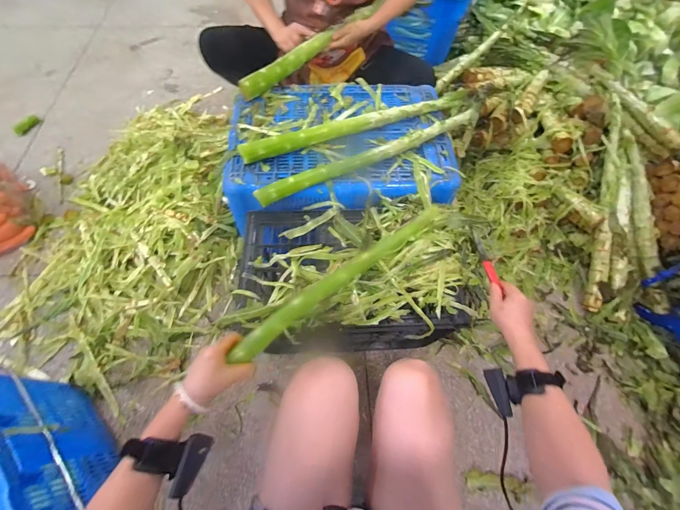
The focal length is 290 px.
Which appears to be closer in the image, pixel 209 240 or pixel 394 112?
pixel 394 112

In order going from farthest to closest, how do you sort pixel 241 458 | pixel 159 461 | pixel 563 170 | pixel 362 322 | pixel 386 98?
pixel 563 170
pixel 386 98
pixel 241 458
pixel 362 322
pixel 159 461

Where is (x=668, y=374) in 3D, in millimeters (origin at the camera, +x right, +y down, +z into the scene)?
(944, 344, 829)

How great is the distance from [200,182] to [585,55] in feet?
4.622

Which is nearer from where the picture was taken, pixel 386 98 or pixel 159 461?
pixel 159 461

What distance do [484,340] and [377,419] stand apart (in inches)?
21.47

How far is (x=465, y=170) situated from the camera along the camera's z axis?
1.027m

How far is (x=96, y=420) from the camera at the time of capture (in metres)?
0.742

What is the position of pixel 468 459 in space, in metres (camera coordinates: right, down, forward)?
(0.339, 0.539, 0.761)

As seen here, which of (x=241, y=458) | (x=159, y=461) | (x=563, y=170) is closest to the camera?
(x=159, y=461)

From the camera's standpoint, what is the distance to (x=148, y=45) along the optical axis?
1466 mm

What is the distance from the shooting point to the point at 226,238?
3.149 ft

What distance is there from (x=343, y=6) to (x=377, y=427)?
109.1 cm

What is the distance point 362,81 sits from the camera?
2.752 ft

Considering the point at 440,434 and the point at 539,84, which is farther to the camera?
the point at 539,84

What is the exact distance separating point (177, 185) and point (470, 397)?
1103 mm

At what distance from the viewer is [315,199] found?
2.350 ft

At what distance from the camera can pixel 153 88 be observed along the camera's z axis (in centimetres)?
130.8

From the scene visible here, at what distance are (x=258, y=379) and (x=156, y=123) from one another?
1063mm

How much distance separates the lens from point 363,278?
615 millimetres

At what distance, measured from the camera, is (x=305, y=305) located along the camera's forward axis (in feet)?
1.541

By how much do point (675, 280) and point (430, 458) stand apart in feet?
3.160

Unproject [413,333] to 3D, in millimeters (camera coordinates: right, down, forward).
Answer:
(179, 192, 703)
